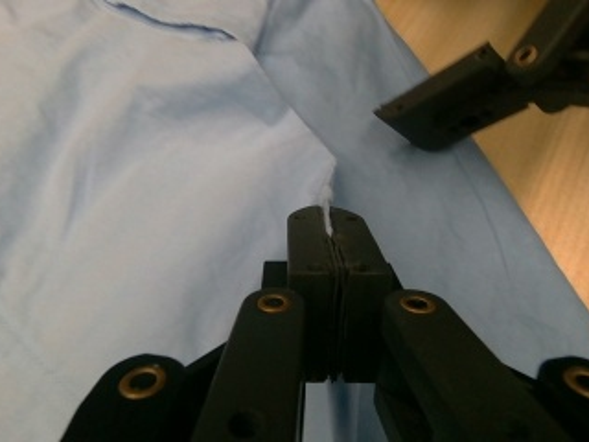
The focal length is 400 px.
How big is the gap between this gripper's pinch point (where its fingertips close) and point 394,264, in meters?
0.027

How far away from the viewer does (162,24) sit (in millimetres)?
187

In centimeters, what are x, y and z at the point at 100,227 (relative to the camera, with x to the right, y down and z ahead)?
(-6.6, 0.2, 13.5)

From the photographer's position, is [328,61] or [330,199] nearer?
[330,199]

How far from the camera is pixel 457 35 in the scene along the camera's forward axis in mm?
162

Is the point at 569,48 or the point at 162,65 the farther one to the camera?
the point at 162,65

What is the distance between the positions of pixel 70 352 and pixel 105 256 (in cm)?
3.1

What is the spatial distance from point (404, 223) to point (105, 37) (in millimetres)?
163

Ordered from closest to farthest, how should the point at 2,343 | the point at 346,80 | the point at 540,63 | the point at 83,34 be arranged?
the point at 540,63, the point at 2,343, the point at 346,80, the point at 83,34

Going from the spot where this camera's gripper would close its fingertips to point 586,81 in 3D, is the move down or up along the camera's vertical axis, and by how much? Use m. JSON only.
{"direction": "up", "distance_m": 0.039}

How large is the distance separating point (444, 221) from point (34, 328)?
13.0cm

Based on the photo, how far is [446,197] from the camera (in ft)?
0.436

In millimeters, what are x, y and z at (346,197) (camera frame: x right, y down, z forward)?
(18, -8, 136)

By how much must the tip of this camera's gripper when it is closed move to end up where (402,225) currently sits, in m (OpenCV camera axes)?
(0.027, -0.006, 0.017)

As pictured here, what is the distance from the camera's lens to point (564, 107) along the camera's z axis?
9.9cm

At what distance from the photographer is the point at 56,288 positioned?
124mm

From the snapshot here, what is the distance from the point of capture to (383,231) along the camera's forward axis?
0.430ft

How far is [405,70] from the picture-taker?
0.157 meters

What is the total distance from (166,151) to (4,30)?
13.2 centimetres

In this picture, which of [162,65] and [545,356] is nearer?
[545,356]

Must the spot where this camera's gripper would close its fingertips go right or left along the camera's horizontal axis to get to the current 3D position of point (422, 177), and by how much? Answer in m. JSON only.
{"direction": "right", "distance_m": 0.036}

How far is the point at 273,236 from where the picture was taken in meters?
0.123

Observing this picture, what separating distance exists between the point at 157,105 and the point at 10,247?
2.96 inches

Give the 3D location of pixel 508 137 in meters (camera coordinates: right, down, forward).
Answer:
(0.075, -0.029, 0.140)

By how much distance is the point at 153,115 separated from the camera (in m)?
0.162

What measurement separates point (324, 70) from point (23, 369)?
0.480 ft

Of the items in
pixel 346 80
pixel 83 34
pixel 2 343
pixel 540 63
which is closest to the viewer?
pixel 540 63
